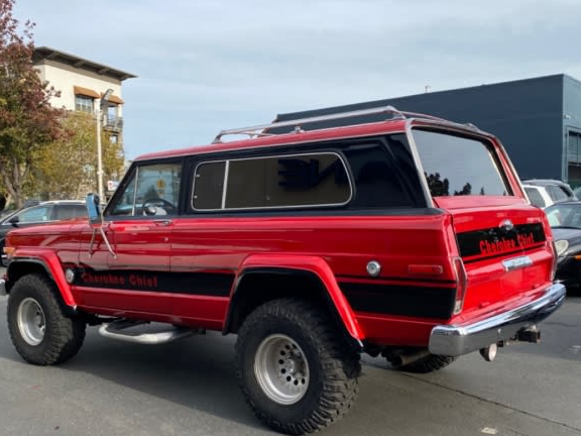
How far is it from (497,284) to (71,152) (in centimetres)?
3761

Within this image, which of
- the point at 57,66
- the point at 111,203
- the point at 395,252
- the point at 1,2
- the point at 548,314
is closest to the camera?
the point at 395,252

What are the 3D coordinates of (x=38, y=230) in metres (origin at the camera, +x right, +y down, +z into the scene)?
(-2.43, 0.12, 6.03)

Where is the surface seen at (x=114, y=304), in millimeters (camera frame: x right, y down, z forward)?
(-1510, 740, 5346)

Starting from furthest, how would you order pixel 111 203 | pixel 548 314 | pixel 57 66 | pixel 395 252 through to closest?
pixel 57 66, pixel 111 203, pixel 548 314, pixel 395 252

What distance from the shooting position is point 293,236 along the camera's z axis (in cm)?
408

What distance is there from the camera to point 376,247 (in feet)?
12.2

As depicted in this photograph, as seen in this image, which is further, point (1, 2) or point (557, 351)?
point (1, 2)

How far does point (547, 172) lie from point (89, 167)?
2653 centimetres

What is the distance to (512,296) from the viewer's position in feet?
14.1

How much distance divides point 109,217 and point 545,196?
10.9m

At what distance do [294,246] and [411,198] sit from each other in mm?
820

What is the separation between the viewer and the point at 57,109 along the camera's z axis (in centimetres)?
2329

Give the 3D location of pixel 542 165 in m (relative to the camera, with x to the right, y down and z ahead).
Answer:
(11.89, -2.50, 29.76)

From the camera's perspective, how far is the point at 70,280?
5688mm

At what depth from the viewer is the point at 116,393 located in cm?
512

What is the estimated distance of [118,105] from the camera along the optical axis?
172 ft

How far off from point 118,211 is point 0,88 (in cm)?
1829

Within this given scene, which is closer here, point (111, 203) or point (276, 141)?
point (276, 141)

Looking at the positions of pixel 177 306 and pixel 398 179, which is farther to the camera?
pixel 177 306

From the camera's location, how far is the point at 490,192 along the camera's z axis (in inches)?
188

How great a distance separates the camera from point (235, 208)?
15.2ft

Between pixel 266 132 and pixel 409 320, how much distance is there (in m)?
2.29
